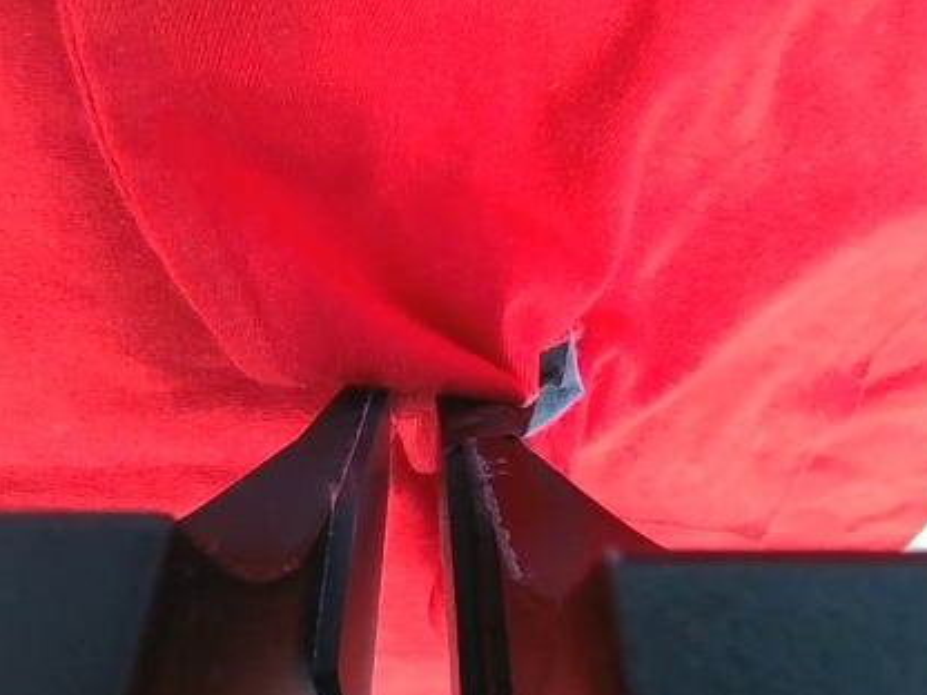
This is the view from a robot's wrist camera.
* **required lateral move for the small grey tag located at (555,379):** Right.
* **depth at the small grey tag located at (555,379):** 15 cm.
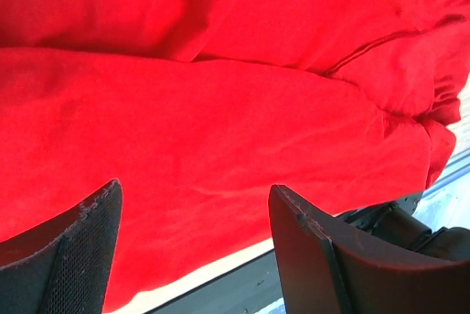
* **depth at the red shirt located at (186,105):** 24 cm.
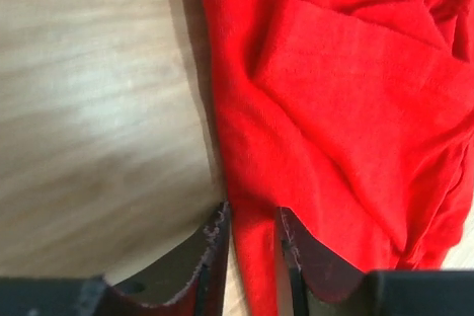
* **depth at the folded-in sleeve located at (372,87):** 18 cm.
